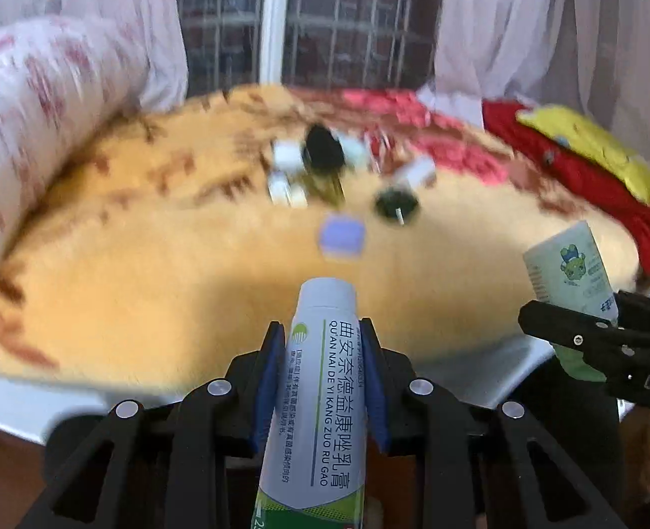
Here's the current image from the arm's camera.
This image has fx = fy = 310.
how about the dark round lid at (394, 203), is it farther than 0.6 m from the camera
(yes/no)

no

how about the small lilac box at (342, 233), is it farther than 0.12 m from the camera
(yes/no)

yes

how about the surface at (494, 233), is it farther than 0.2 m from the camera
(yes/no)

yes

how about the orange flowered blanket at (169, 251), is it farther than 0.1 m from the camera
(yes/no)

yes

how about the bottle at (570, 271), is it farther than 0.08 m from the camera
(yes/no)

yes

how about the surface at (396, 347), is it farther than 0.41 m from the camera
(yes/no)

no

